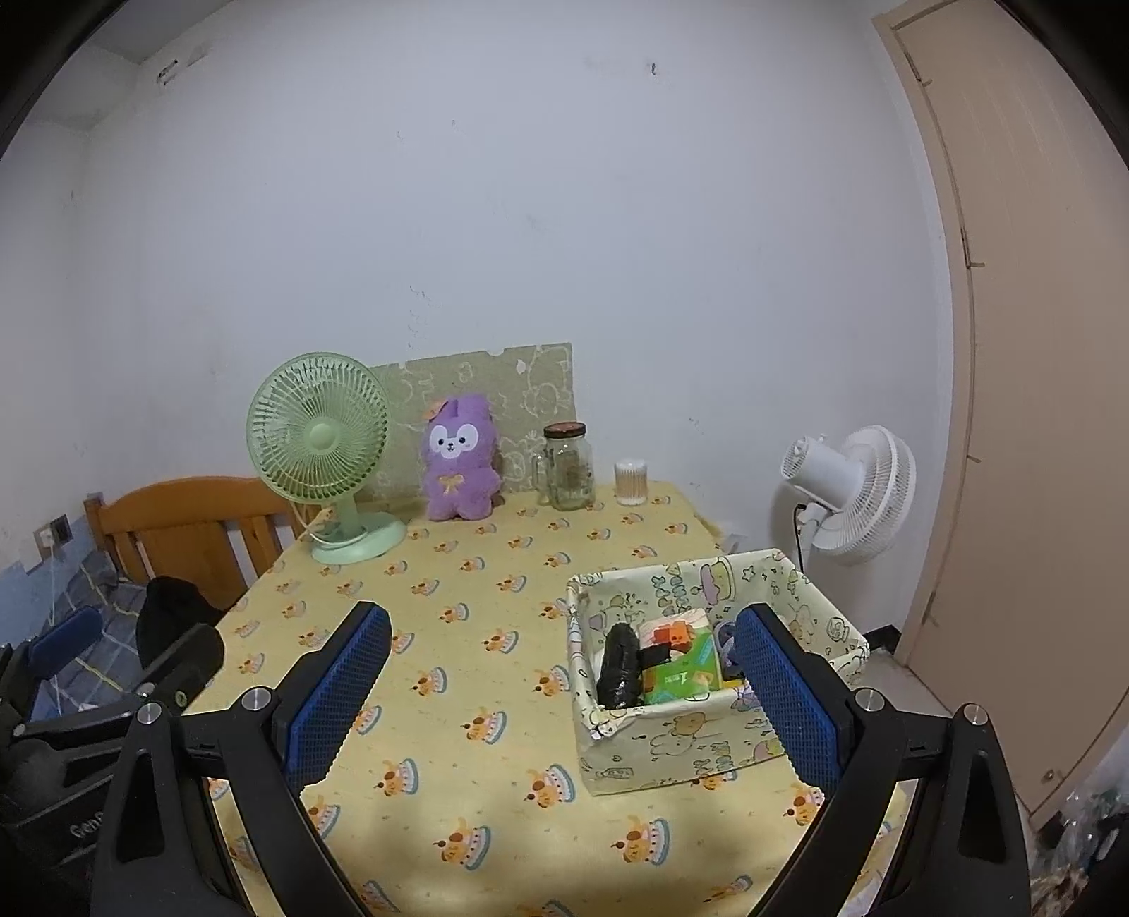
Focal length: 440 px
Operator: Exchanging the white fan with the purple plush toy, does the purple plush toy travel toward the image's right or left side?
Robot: right
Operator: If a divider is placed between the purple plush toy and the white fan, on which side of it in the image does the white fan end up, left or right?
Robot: right
